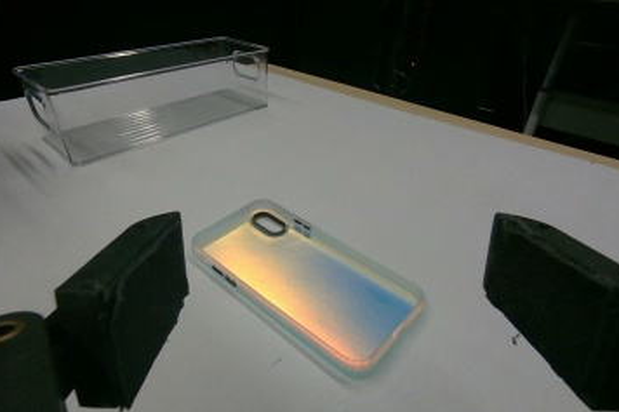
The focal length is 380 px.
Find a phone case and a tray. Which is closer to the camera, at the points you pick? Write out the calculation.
Phone case: at (339, 305), depth ≈ 22.6 cm
Tray: at (117, 99), depth ≈ 36.0 cm
Comparison: 22.6 < 36.0
Closer: phone case
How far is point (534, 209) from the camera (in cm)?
31.4
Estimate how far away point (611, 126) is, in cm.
140.3
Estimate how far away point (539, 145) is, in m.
0.474
